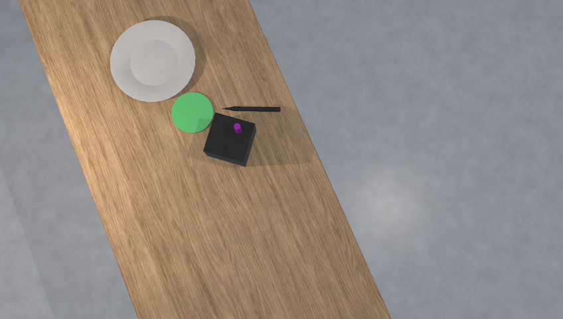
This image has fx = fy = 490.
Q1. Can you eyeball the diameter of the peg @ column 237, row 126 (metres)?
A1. 0.014 m

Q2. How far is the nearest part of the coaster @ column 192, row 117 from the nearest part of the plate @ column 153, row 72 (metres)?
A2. 0.014 m

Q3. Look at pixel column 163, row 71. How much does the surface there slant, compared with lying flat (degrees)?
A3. 0°

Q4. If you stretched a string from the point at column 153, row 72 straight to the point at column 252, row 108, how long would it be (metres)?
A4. 0.251 m

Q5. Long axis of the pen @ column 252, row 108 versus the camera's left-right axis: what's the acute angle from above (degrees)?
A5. 1°

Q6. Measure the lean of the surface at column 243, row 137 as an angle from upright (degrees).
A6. 90°

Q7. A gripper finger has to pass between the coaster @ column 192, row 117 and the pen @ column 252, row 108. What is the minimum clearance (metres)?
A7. 0.021 m

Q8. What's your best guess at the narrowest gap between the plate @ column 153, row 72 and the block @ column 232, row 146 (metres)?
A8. 0.108 m

